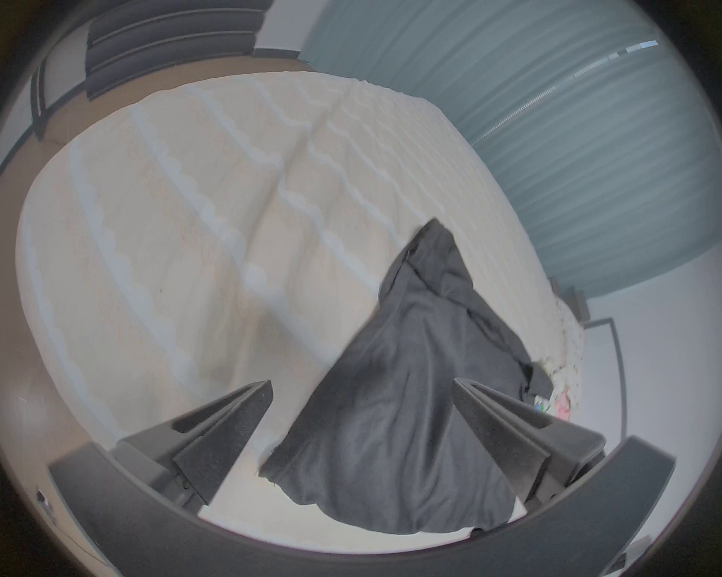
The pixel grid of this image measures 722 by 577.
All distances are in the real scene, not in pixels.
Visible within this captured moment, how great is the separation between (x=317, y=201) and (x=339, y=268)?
7.1 cm

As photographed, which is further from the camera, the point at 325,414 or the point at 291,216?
the point at 291,216

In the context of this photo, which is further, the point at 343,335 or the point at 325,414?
the point at 343,335

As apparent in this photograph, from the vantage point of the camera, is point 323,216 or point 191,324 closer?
point 191,324

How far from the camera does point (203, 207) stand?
0.118 meters

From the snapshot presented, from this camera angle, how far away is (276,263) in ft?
0.458

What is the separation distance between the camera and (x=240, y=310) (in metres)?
0.117

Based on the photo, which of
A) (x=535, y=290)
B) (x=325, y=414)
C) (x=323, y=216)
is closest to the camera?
(x=325, y=414)

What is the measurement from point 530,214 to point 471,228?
1362mm

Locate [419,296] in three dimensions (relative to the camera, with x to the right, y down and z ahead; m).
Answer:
(0.063, 0.009, 0.200)

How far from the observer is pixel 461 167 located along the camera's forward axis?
512 mm

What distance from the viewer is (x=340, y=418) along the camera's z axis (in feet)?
0.409

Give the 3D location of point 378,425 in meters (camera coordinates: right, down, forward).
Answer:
(0.015, 0.112, 0.139)

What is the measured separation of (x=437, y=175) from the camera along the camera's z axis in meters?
0.363

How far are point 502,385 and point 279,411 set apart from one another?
350 mm

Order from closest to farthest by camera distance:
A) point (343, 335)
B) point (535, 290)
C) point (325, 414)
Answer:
point (325, 414) < point (343, 335) < point (535, 290)

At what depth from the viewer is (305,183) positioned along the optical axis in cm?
17.5

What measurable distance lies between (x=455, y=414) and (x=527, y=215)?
1651 mm

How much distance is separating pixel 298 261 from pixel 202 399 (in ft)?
0.386

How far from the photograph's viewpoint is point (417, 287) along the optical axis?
20.3cm

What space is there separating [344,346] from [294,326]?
42 mm

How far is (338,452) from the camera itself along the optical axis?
11.5 cm

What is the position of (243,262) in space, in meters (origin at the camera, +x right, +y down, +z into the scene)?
(-0.083, -0.019, 0.126)
